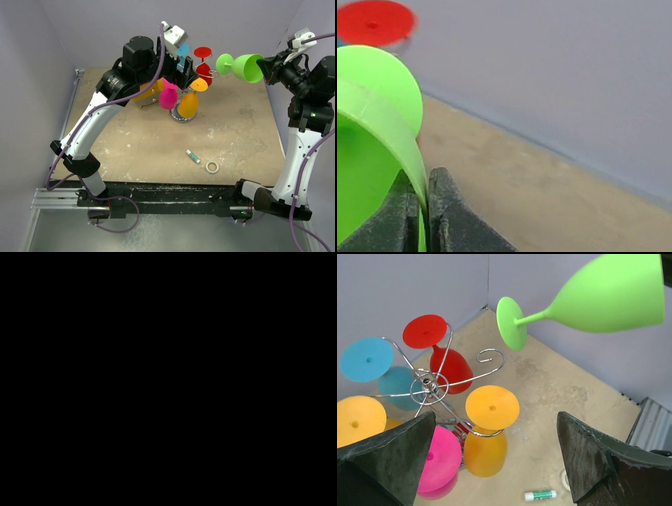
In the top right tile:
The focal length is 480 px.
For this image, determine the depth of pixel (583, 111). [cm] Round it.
The depth is 76 cm.
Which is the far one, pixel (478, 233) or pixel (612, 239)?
The more distant is pixel (612, 239).
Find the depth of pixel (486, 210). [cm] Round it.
Its depth is about 71 cm.
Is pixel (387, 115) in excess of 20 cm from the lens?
no
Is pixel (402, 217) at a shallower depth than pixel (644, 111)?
yes
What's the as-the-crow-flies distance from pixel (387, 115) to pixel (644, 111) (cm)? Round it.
Just about 62 cm.
